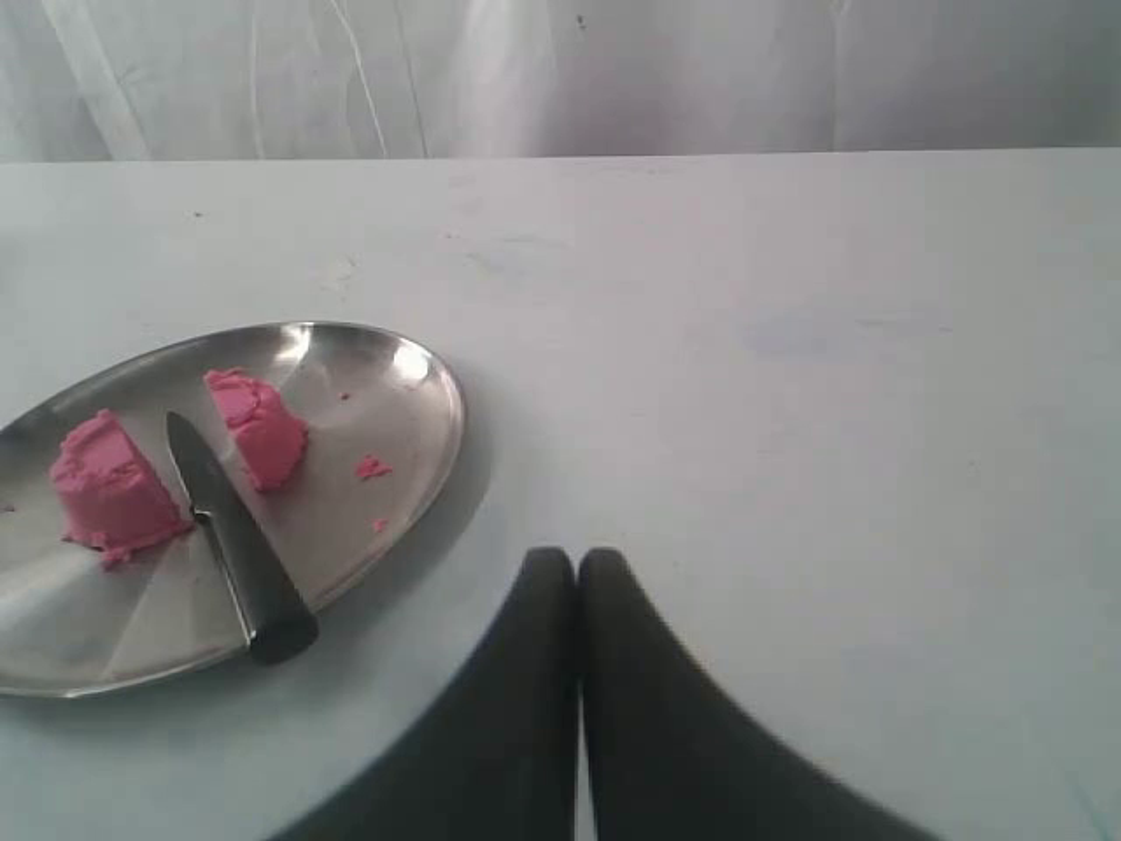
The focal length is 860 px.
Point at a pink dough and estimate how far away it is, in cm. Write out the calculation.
Location: (270, 437)
Opposite edges: (232, 435), (285, 409)
Size in pixels = sqrt((285 - 232)^2 + (435 - 409)^2) = 59 px
Real size: about 3.1 cm
Distance from the camera = focal length * real size / size in pixels = 860 * 3.1 / 59 = 45.2 cm
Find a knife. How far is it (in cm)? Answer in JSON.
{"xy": [277, 622], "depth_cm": 31.2}
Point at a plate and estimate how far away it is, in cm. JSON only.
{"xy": [88, 629], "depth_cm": 37.1}
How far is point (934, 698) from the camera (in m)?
0.296
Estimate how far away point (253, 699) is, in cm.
33.0
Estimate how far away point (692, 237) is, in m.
0.630
